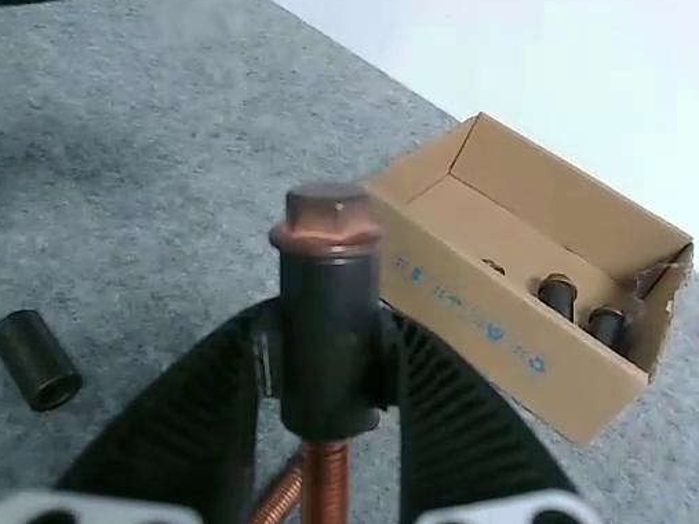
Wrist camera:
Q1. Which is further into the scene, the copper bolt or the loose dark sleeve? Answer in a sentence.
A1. Given the copper bolt and the loose dark sleeve, the farther one from the lens is the loose dark sleeve.

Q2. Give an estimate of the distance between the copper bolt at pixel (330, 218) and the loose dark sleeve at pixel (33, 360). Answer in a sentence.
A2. The segment joining the copper bolt and the loose dark sleeve has a length of 6.1 inches.

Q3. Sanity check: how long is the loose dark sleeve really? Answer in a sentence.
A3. In real life, the loose dark sleeve is about 1.5 inches long.

